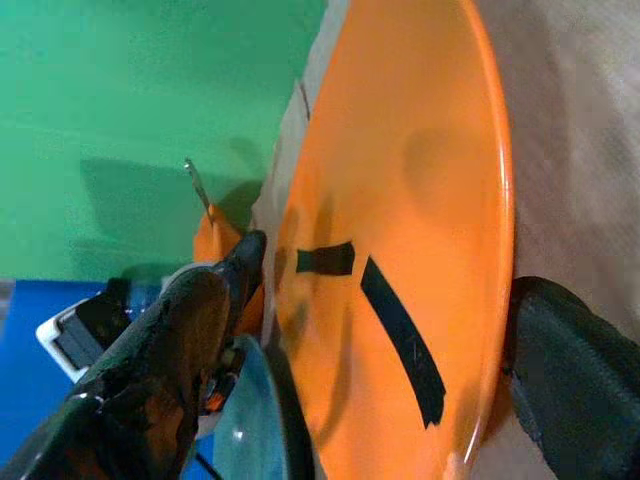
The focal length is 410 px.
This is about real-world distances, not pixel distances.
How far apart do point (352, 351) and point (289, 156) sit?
226 millimetres

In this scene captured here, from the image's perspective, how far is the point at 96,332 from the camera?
242 mm

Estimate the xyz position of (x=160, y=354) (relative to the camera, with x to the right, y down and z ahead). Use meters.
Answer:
(-0.026, 0.020, 0.067)

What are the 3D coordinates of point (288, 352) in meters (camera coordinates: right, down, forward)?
(-0.023, 0.081, 0.280)

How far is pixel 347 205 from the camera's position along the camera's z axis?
205mm

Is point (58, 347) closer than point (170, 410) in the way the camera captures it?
No

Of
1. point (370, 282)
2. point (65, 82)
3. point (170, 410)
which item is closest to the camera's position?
point (170, 410)

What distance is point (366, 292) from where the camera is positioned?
17.5 centimetres

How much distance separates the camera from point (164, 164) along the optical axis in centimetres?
41.8

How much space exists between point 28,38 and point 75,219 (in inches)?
8.79

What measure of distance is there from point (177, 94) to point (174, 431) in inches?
13.38

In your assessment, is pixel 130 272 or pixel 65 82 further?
pixel 130 272

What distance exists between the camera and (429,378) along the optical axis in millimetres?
118

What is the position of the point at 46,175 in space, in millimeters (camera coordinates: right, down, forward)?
(-277, -60, 409)

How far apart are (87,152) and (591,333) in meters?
0.433

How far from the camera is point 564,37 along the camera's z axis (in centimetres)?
11.3

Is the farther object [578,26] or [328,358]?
[328,358]

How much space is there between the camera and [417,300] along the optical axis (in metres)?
0.132

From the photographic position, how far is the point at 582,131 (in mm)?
105

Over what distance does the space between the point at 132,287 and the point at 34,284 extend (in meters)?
0.139

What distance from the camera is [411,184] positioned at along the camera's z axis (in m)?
0.142

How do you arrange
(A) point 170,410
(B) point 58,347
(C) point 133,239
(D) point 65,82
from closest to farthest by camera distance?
(A) point 170,410 → (B) point 58,347 → (D) point 65,82 → (C) point 133,239

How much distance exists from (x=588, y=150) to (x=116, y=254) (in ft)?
1.820
